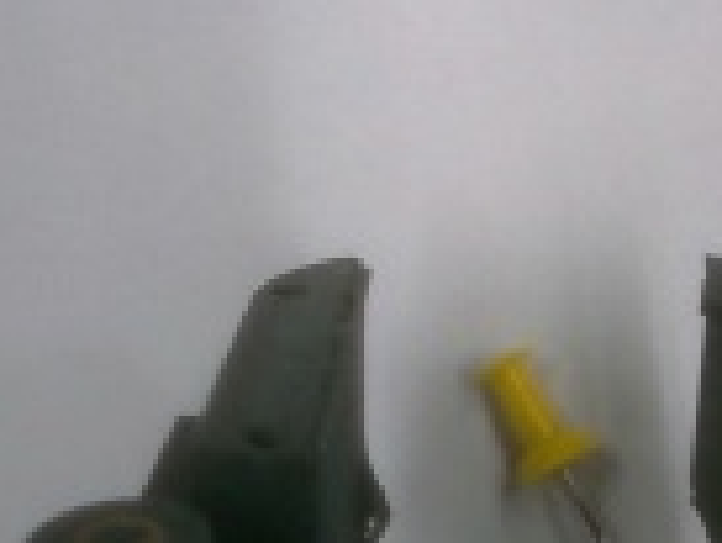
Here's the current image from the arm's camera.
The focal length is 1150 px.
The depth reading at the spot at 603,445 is 12 centimeters.
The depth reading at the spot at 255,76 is 13 centimeters.
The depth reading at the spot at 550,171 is 12 centimeters.
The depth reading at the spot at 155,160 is 13 centimeters.
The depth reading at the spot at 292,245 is 13 centimeters.
